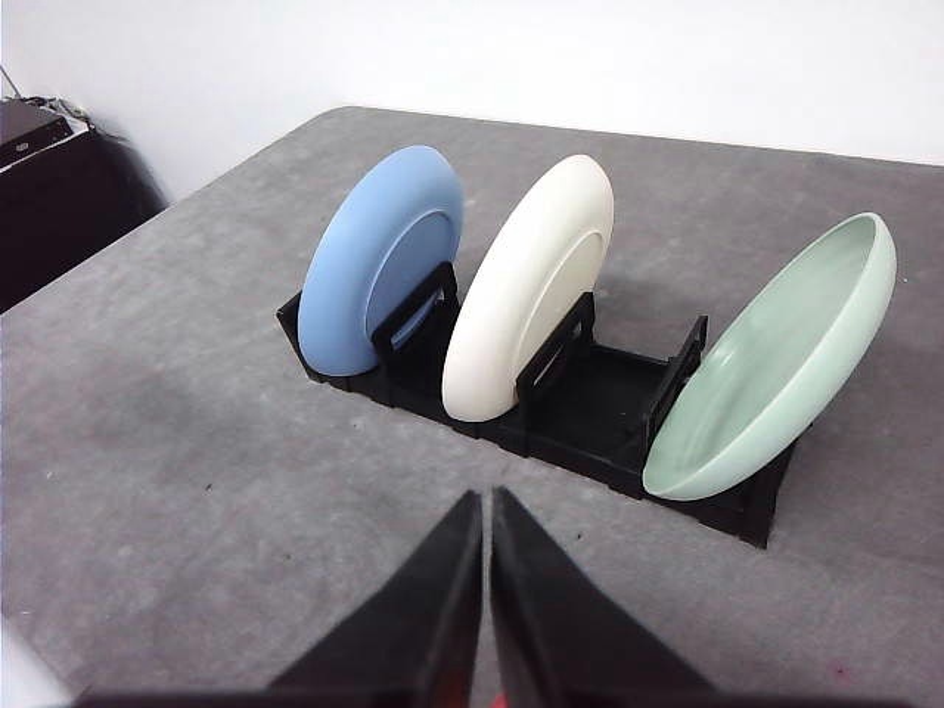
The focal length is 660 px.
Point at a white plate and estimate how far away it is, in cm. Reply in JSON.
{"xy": [542, 261], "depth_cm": 39.9}
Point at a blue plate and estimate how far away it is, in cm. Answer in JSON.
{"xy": [394, 227], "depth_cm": 47.3}
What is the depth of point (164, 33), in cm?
127.0
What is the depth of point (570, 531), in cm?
44.2
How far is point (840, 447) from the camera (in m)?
0.449
